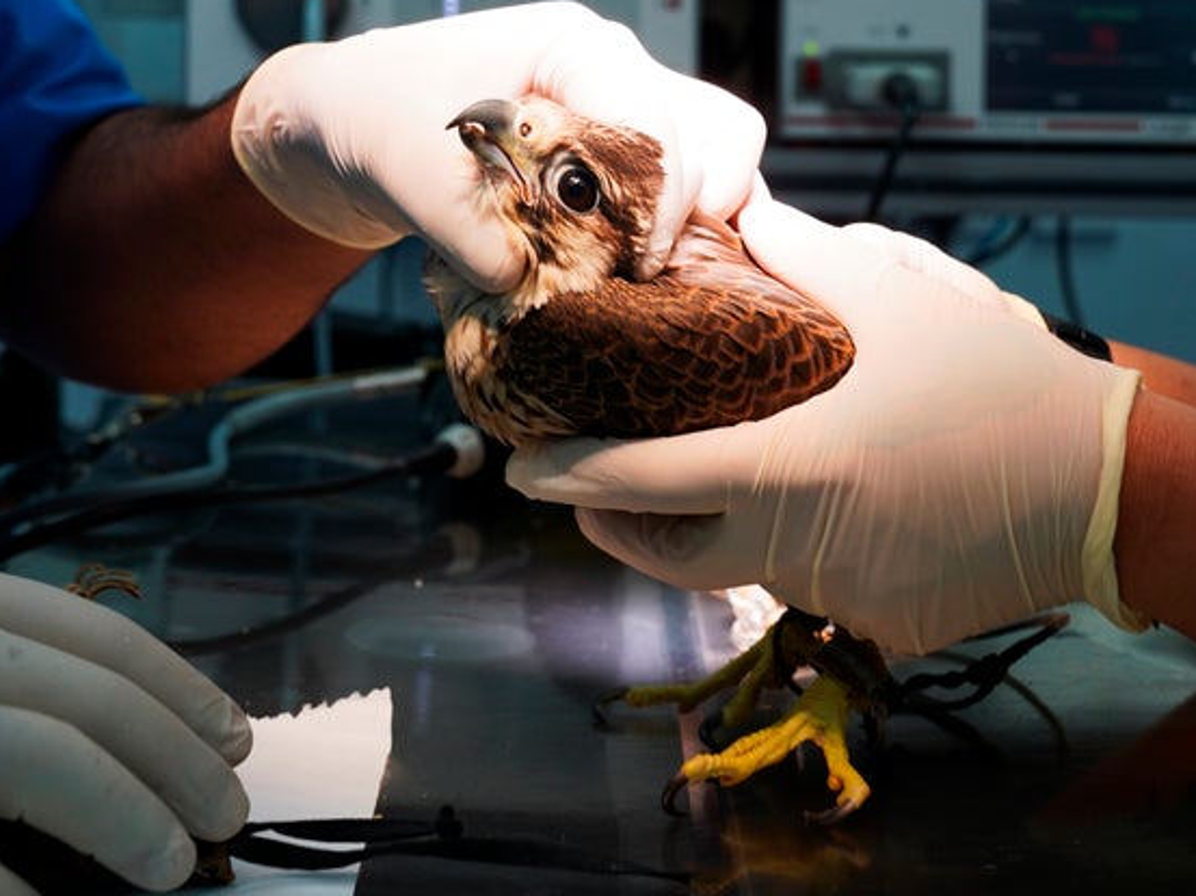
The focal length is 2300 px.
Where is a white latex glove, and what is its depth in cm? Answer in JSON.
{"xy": [881, 459], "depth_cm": 74.3}
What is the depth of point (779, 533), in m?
0.755
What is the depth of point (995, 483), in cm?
74.3
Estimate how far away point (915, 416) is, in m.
0.749
